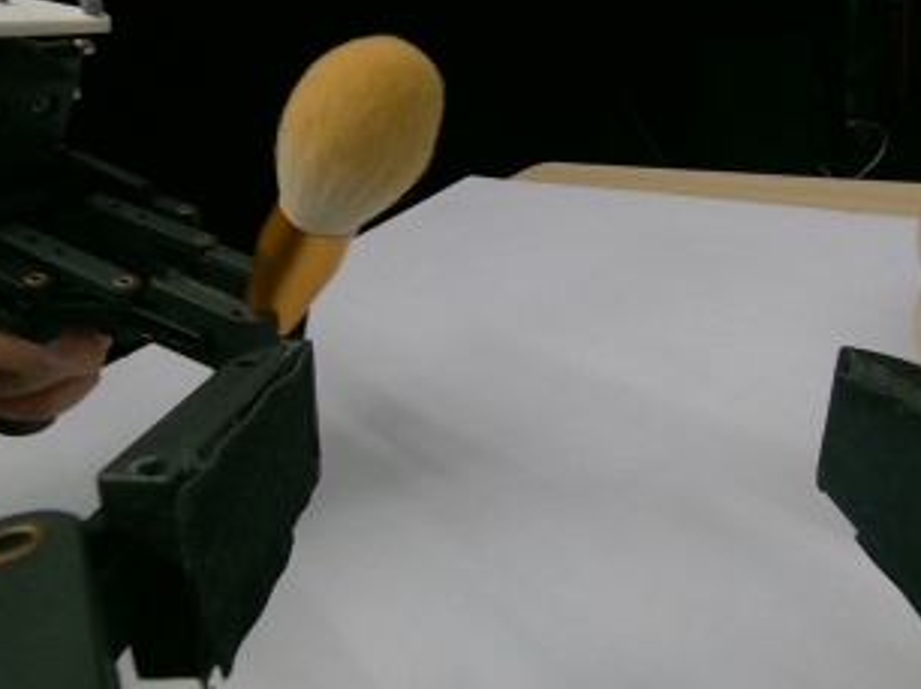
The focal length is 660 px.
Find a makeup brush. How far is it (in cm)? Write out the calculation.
Position in the image: (362, 115)
Edge pixels: (279, 131), (378, 214)
Apparent size = √((378 − 279)² + (214 − 131)²) = 129 px
Actual size ≈ 3.3 cm
Distance from the camera = focal length × actual size / apparent size = 660 × 3.3 / 129 = 16.9 cm
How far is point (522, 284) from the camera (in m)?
0.448
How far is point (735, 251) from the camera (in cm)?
40.8
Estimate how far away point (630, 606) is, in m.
0.219
